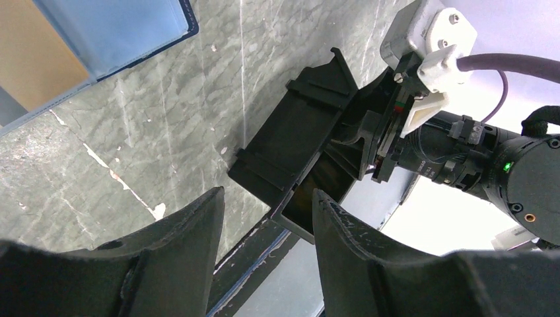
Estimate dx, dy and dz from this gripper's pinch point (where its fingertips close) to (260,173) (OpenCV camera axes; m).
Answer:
(-0.012, -0.005, 0.124)

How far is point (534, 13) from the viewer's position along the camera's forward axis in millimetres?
487

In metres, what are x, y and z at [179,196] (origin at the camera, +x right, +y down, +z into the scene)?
(-0.092, 0.033, 0.261)

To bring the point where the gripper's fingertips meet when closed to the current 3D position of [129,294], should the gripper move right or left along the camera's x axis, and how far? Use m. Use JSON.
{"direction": "left", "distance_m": 0.024}

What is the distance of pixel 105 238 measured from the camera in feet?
0.73

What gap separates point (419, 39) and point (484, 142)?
0.364 ft

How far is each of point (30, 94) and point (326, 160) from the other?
0.899 ft

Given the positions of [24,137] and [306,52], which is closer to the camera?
[24,137]

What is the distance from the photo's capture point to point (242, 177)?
0.28 m

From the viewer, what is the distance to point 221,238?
333 mm

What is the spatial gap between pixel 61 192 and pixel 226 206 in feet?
0.51

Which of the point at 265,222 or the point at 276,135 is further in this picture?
the point at 265,222

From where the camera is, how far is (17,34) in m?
0.13

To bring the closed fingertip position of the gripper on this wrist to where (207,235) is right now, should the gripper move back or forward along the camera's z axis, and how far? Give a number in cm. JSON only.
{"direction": "back", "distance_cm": 3.6}

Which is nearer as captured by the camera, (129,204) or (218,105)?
(129,204)

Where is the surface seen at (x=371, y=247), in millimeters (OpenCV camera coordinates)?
(24, 23, 74)

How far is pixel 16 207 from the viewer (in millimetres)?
172

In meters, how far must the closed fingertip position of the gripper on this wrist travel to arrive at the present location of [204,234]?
0.05

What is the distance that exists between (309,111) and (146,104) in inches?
5.83

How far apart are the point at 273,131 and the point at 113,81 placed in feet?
0.50

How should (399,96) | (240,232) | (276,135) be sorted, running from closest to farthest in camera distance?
(399,96) < (276,135) < (240,232)

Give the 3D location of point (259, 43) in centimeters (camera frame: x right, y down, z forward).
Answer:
(-1.7, -10.5, 25.5)

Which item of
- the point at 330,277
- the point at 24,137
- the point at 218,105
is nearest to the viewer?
the point at 330,277

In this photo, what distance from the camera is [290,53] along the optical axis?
28.8 centimetres

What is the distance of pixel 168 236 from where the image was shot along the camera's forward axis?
0.08 meters

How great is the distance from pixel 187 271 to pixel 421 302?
0.07 metres

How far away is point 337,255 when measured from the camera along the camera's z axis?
3.39 inches
